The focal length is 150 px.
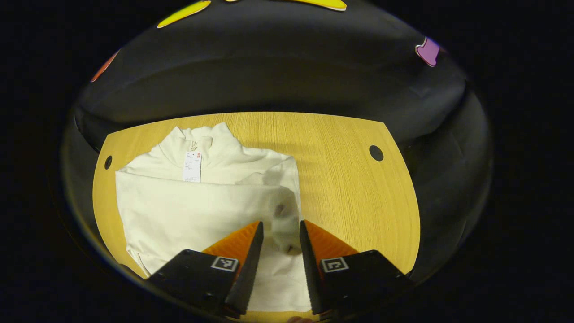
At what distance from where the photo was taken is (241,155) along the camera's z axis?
29.6 cm

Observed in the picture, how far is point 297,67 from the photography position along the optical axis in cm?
23.3

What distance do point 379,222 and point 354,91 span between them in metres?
0.380

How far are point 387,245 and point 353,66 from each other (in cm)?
49.2

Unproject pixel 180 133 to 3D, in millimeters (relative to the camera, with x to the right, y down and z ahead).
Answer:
(-277, -95, 292)

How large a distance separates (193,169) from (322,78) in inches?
14.23

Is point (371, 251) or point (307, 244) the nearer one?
point (371, 251)

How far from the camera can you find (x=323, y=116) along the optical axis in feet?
1.257

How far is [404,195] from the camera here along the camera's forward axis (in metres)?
0.310

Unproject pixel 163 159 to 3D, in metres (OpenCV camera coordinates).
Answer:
(-0.298, -0.017, 0.254)

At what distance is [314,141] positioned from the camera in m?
0.342

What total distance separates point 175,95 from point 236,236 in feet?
1.184

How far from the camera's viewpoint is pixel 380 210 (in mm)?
284

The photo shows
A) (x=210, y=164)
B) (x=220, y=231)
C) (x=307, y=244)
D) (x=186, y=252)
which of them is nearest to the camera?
(x=186, y=252)

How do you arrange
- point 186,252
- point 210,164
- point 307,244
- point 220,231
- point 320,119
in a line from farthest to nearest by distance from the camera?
point 320,119 > point 210,164 > point 220,231 > point 307,244 > point 186,252

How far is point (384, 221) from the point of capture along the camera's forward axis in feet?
0.889

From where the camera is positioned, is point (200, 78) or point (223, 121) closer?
point (200, 78)

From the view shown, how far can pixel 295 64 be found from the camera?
8.81 inches

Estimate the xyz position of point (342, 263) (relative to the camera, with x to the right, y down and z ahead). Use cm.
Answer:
(3.4, 6.6, 6.1)

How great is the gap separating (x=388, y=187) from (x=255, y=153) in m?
0.356

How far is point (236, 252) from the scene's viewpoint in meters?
0.081

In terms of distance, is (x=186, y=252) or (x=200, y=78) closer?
(x=186, y=252)

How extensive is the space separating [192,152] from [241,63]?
242mm
